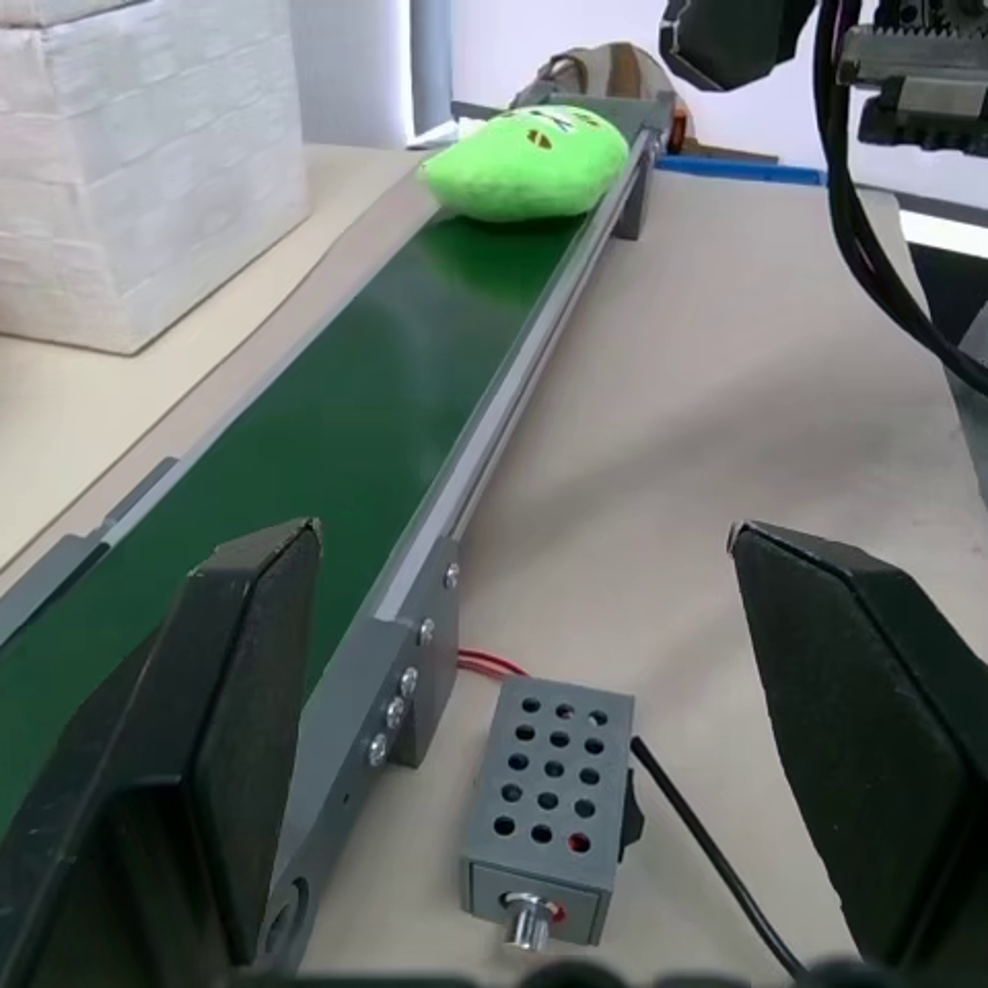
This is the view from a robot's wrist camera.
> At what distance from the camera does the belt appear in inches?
Looks like 10.6 in.
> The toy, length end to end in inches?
Probably 4.5 in.
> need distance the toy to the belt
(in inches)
Estimated: 8.9 in.
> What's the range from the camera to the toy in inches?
About 15.9 in.
